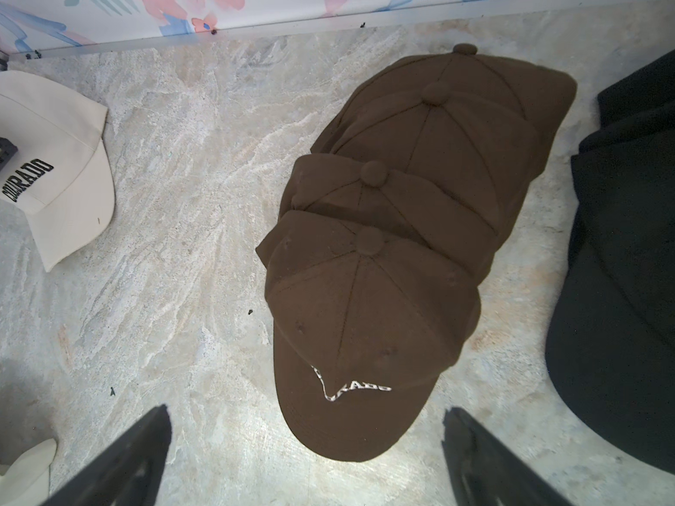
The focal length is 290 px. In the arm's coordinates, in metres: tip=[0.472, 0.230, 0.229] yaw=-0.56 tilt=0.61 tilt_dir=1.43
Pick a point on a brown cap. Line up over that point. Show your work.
Brown cap: at (339, 187)
Where the gripper would land: (349, 363)
Offset right in the image ≈ -0.007 m
Offset up in the image ≈ 0.100 m
Image right, in the arm's axes = (cos(yaw), sin(yaw)) = (cos(-0.56), sin(-0.56)) = (0.847, -0.531)
Image up, in the arm's axes = (-sin(yaw), cos(yaw)) = (0.531, 0.847)
Move = offset right * image right + offset up * image up = -0.007 * (0.847, -0.531) + 0.100 * (0.531, 0.847) = (0.047, 0.088) m
Target = tip + move = (0.472, 0.230) + (0.047, 0.088) = (0.519, 0.318) m
Distance to move = sqrt(0.047^2 + 0.088^2) = 0.100 m
Lined up already (within 0.02 m)? 0.100 >= 0.02, so no
